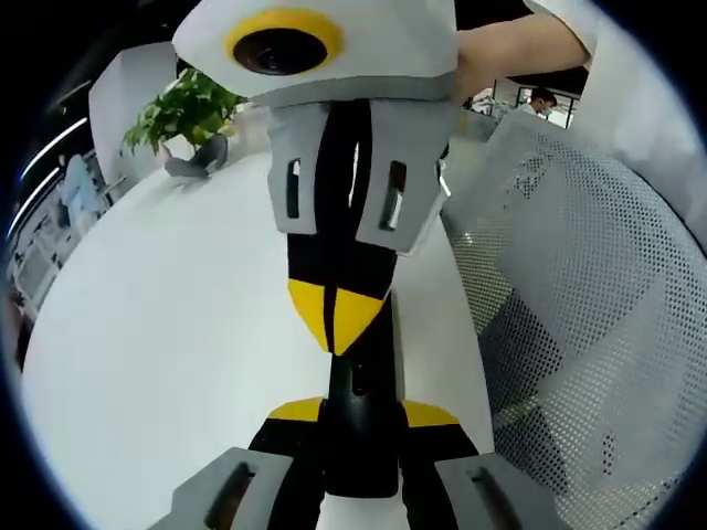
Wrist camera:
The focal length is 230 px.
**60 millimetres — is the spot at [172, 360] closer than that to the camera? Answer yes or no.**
No.

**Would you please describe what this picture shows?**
A fisheye view shows grey grippers with black and yellow tips around a dark elongated object over a white table, with a person's arm, a plant and an indoor room in the background.

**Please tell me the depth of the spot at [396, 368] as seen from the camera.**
144 millimetres.

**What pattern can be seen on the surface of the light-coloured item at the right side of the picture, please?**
A grid of small holes

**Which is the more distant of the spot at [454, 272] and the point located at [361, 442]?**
The spot at [454, 272].

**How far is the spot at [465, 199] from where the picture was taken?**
241 millimetres.

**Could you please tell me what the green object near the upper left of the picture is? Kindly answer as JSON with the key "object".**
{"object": "leafy plant"}

